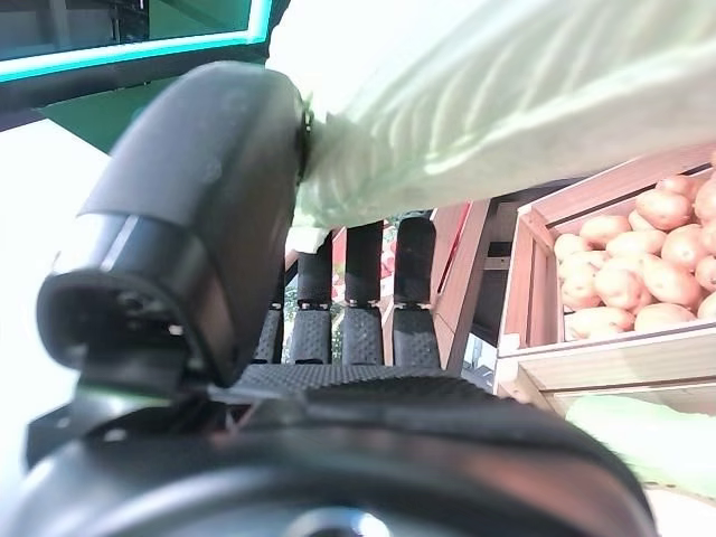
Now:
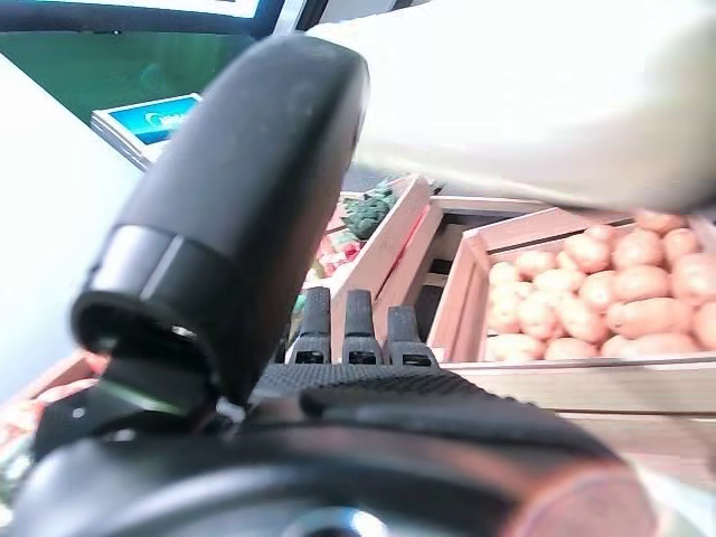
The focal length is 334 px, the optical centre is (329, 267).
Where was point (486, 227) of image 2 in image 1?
[541, 200]
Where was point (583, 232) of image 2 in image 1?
[654, 187]
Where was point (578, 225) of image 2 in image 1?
[647, 180]
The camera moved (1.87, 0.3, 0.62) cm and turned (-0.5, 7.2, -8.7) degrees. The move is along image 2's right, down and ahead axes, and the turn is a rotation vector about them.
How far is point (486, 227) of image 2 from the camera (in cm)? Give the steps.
Same point in image 1: (541, 200)
Lens distortion: small
Corrected for the turn = (541, 200) rotated by (0.5, -7.2, 8.7) degrees = (494, 229)
Disparity in x = 494 - 486 = 8 px, too small to triangulate
Estimated depth ≈ 66.8 cm
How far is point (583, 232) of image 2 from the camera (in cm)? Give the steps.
Same point in image 1: (654, 187)
Lens distortion: small
Corrected for the turn = (654, 187) rotated by (0.5, -7.2, 8.7) degrees = (589, 234)
Disparity in x = 589 - 583 = 6 px, too small to triangulate
Estimated depth ≈ 58.1 cm
